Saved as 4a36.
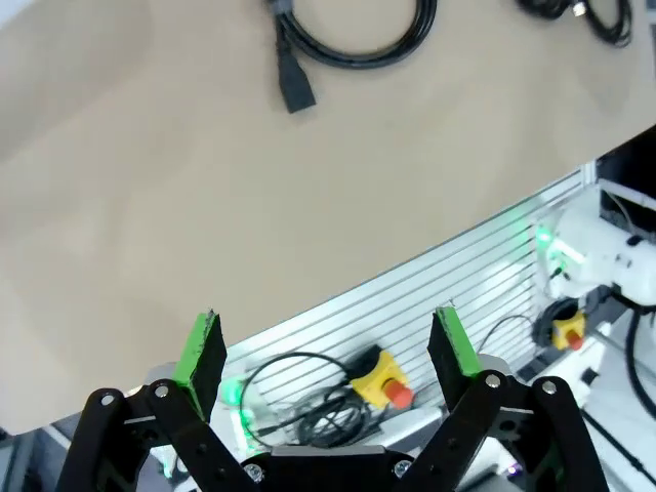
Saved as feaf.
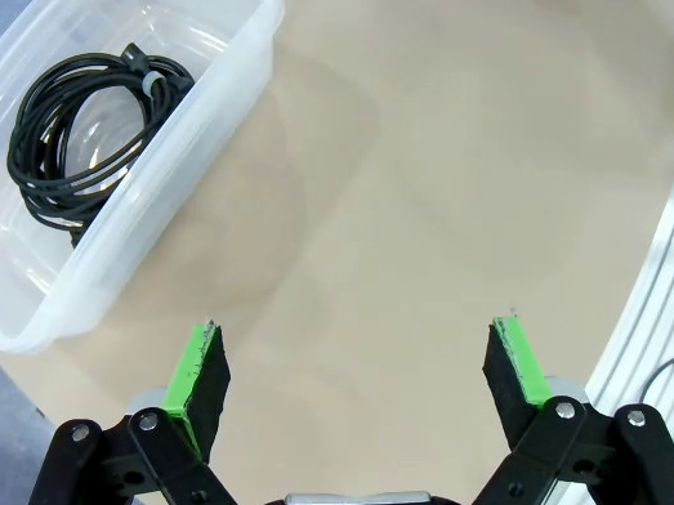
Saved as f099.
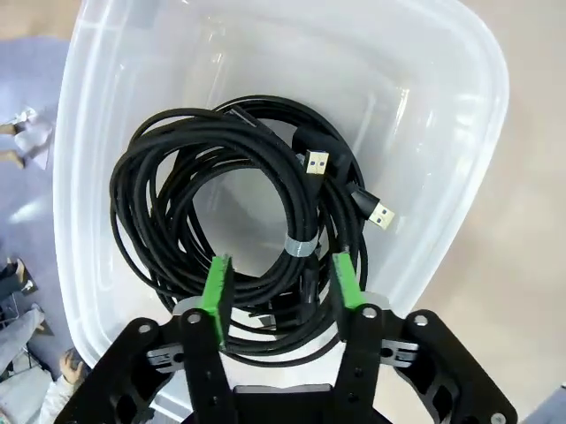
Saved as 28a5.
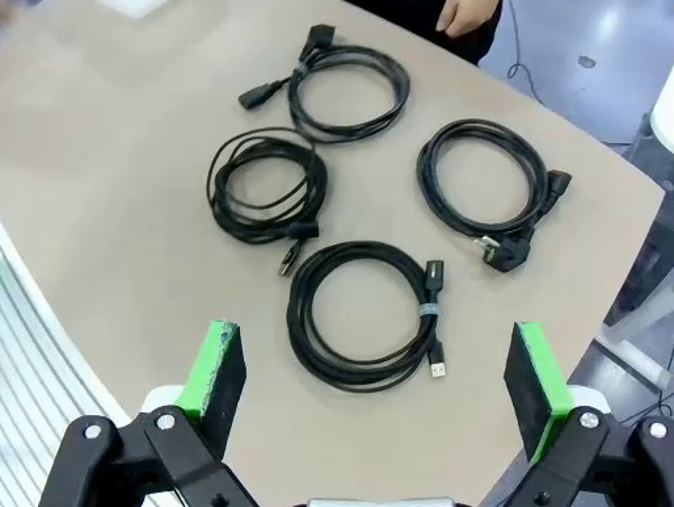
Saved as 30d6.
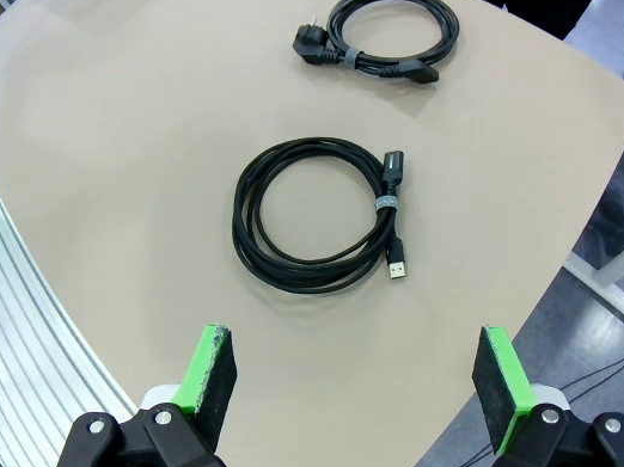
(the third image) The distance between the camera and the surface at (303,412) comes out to 7.3cm.
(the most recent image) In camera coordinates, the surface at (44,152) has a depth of 50.4cm.
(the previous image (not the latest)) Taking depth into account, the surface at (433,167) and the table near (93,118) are 49.4cm apart.
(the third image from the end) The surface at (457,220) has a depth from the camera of 12.3cm.
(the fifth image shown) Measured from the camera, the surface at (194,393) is 10.3cm away.
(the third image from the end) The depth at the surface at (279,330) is 23.8cm.
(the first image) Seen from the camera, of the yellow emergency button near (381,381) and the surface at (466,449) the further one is the yellow emergency button near (381,381).
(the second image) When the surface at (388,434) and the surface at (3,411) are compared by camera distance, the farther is the surface at (3,411).
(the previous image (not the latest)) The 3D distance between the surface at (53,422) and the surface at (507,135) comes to 74.5cm.
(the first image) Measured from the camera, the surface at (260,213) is 32.1cm away.
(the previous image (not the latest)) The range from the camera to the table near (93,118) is 62.3cm.
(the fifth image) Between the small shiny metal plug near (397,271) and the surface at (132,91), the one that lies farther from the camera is the surface at (132,91).
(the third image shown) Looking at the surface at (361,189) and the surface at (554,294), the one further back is the surface at (554,294).
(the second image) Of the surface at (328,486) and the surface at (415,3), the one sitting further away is the surface at (415,3).
